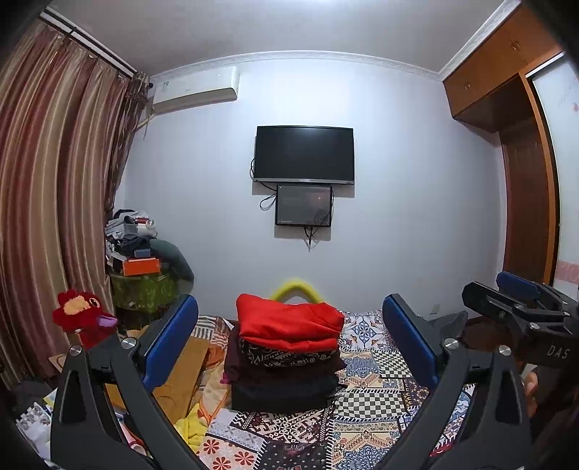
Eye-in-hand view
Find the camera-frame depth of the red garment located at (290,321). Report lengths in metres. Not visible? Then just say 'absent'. 0.41 metres.
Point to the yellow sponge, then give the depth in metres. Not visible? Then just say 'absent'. absent
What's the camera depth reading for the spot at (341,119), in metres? 1.55 metres.
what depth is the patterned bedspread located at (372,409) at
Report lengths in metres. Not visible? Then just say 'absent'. 0.41 metres.
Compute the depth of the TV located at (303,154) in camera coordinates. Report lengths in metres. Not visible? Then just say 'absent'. 1.53 metres.
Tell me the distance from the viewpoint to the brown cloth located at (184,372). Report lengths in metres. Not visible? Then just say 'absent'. 0.61 metres.
